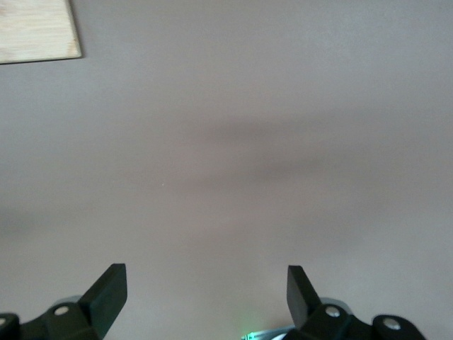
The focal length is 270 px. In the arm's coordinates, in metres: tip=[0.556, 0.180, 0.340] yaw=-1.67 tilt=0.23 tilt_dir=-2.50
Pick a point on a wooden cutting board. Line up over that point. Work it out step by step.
Wooden cutting board: at (37, 27)
Going straight down, the gripper lands at: (189, 151)
Offset right in the picture ≈ -0.206 m
Offset up in the picture ≈ 0.193 m
Picture right, in the arm's axes = (cos(yaw), sin(yaw)) = (cos(-1.67), sin(-1.67)) = (-0.099, -0.995)
Picture up, in the arm's axes = (-sin(yaw), cos(yaw)) = (0.995, -0.099)
Move = offset right × picture right + offset up × picture up = -0.206 × (-0.099, -0.995) + 0.193 × (0.995, -0.099) = (0.212, 0.186) m
Goal = tip + move = (0.556, 0.180) + (0.212, 0.186) = (0.768, 0.366) m
Distance to move = √(0.212² + 0.186²) = 0.282 m
Already lined up (within 0.02 m)? 0.282 ≥ 0.02, so no
